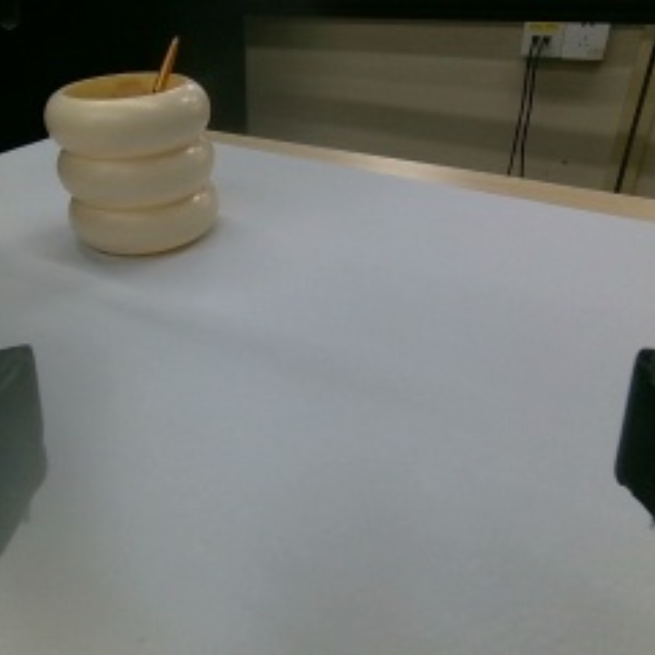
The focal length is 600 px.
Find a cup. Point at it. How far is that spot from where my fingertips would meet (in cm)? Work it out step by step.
Where the fingertips would meet: pixel (322, 361), depth ~ 11.2 cm
Cup: pixel (137, 156), depth ~ 35.1 cm
Ahead = object depth - fingertip depth = 35.1 - 11.2 = 23.9 cm
Right of the fingertips ~ -9.0 cm
Down from the fingertips ~ -10.7 cm
Straight-line distance = sqrt(ahead**2 + right**2 + down**2) = sqrt(23.9**2 + (-9.0)**2 + (-10.7)**2) = 27.7 cm
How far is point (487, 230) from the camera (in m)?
0.40
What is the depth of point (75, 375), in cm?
28.4
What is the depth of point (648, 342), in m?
0.28
